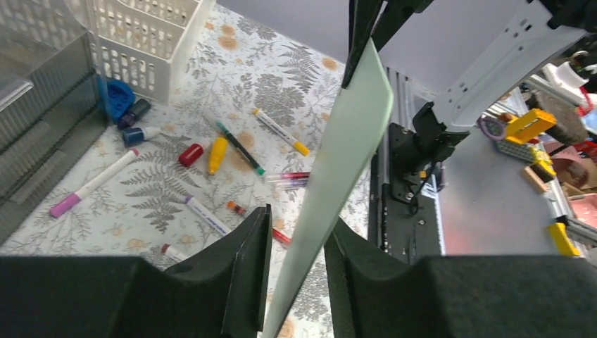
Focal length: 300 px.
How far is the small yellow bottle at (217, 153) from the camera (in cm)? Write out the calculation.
True span: about 6.1 cm
Endpoints: (211, 174), (222, 137)
Span in pixels = sqrt((222 - 211)^2 + (174 - 137)^2) = 39 px
Distance = focal length * true span / span in pixels = 300 * 6.1 / 39 = 46.9 cm
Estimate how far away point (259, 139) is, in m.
0.52
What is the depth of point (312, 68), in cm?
68.0
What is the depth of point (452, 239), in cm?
57.6
